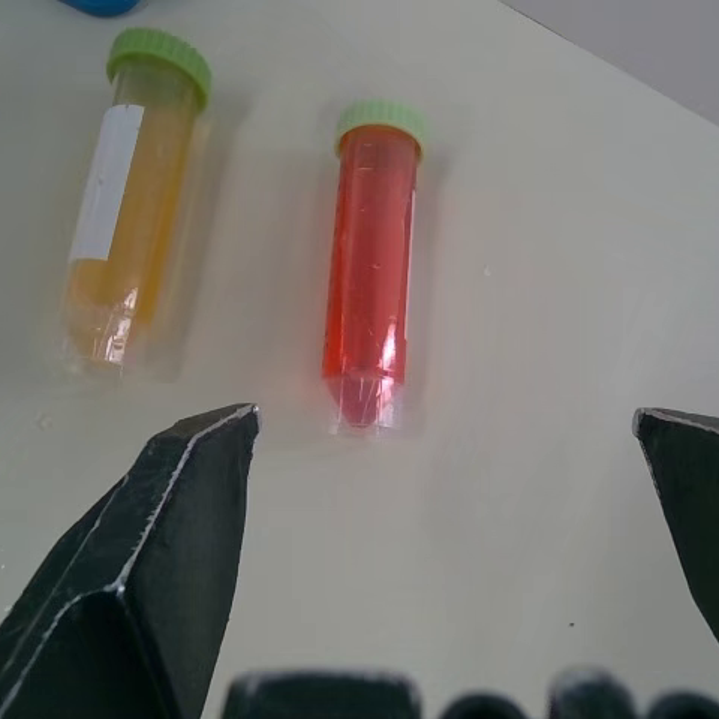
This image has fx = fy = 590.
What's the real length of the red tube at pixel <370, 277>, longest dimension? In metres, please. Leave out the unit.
0.126
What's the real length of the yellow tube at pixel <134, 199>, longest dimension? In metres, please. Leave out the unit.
0.120
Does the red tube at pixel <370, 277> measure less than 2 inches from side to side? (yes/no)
yes
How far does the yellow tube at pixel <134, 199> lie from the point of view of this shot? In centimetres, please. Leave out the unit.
19.9
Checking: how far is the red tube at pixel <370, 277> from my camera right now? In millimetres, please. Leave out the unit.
209
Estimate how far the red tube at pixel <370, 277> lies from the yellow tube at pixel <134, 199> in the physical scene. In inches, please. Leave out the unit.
3.3
